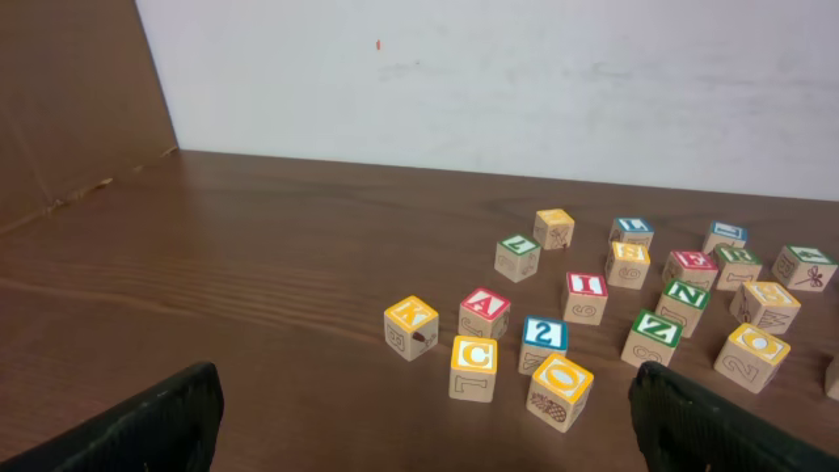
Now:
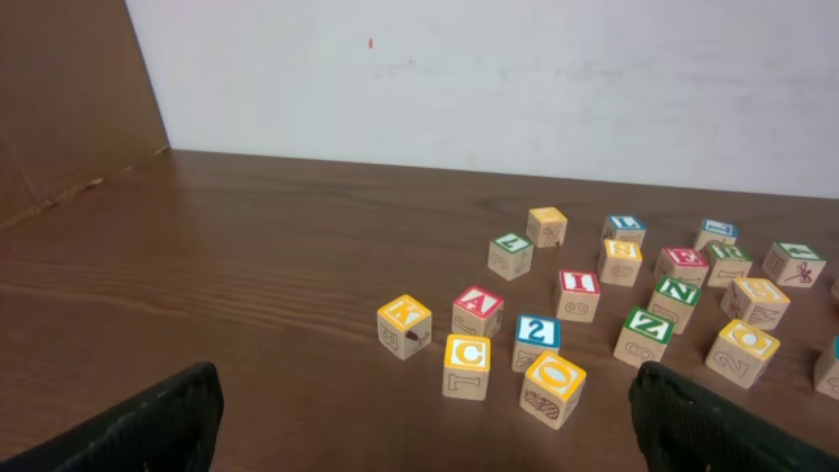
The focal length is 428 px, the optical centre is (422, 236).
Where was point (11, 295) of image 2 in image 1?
[23, 293]
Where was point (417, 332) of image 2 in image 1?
[424, 333]
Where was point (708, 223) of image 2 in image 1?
[717, 226]
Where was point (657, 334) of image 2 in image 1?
[665, 338]
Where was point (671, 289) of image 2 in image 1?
[680, 292]
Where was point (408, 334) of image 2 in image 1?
[415, 336]
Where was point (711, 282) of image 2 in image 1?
[720, 285]
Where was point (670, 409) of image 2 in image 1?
on the gripper
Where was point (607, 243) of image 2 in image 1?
[615, 245]
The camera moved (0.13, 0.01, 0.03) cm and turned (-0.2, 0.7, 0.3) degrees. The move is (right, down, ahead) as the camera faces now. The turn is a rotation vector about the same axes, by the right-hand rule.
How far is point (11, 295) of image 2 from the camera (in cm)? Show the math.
In image 1: (23, 293)
Lens distortion: small
Corrected for the turn = (23, 293) rotated by (0.2, -0.7, -0.3) degrees = (14, 294)
Shift in x = 14 - 11 = 3 px, too small to triangulate
Estimated depth ~ 37.5 cm
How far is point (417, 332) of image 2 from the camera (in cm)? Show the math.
In image 1: (424, 333)
Lens distortion: small
Corrected for the turn = (424, 333) rotated by (0.2, -0.7, -0.3) degrees = (419, 331)
Shift in x = 419 - 417 = 2 px, too small to triangulate
Estimated depth ~ 31.0 cm
